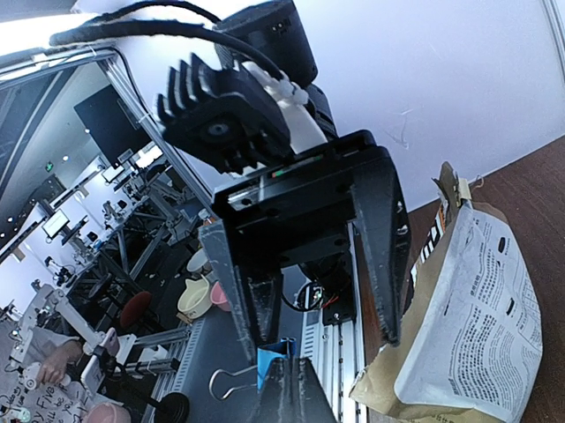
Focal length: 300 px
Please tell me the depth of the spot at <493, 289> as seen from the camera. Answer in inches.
About 8.6 inches.
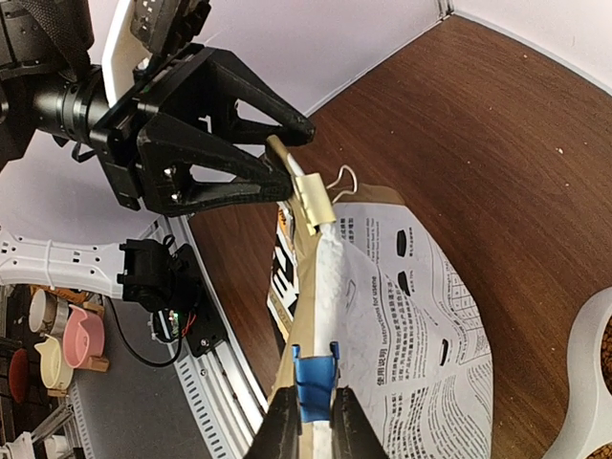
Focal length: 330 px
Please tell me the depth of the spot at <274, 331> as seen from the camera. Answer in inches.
About 15.8 inches.
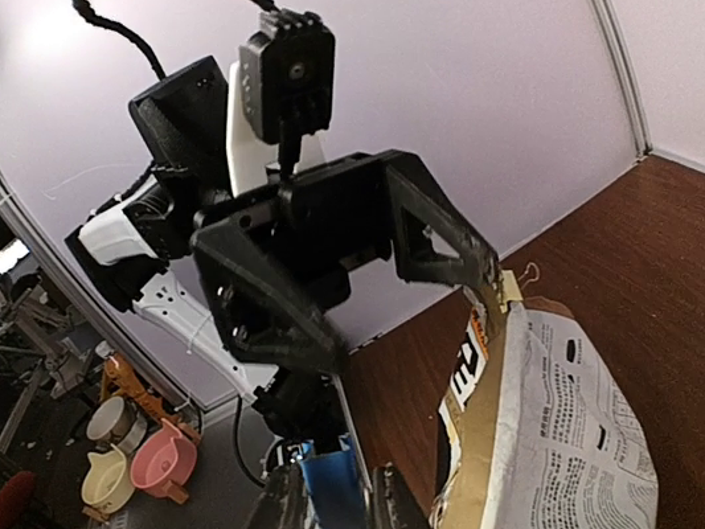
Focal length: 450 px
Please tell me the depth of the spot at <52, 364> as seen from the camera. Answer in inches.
About 44.3 inches.
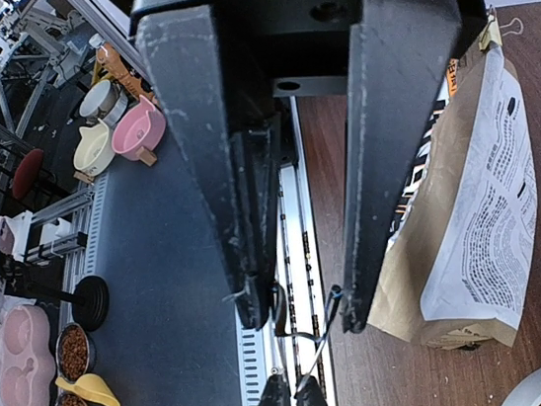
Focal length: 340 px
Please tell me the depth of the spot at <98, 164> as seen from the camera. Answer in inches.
About 27.4 inches.
